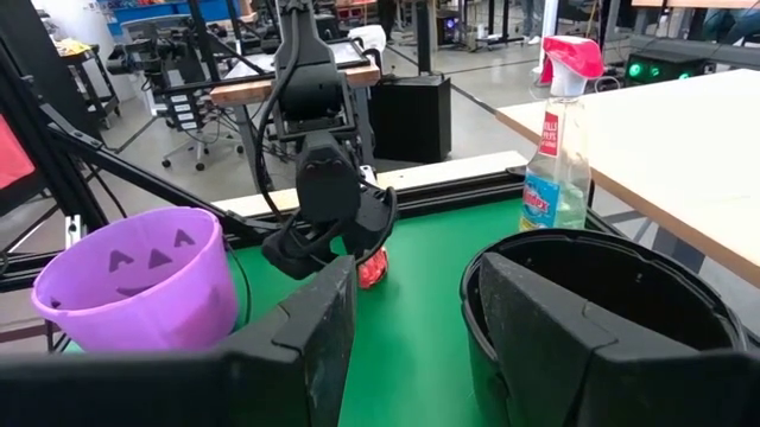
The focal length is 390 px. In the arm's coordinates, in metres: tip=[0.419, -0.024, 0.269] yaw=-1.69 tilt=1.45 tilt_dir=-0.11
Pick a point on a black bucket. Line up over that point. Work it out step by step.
Black bucket: pixel (629, 279)
Spot straight below the gripper: below the image
Error right in the image ≈ 0.188 m
Error up in the image ≈ 0.175 m
Image right, in the arm's axes = (cos(yaw), sin(yaw)) = (cos(-1.69), sin(-1.69)) = (-0.119, -0.993)
Image up, in the arm's axes = (-sin(yaw), cos(yaw)) = (0.993, -0.119)
Move = error right * image right + error up * image up = 0.188 * (-0.119, -0.993) + 0.175 * (0.993, -0.119) = (0.151, -0.208) m
Target = tip + move = (0.419, -0.024) + (0.151, -0.208) = (0.570, -0.232) m
Length of the move = sqrt(0.151^2 + (-0.208)^2) = 0.257 m
Already lined up (within 0.02 m)? 0.257 >= 0.02, so no
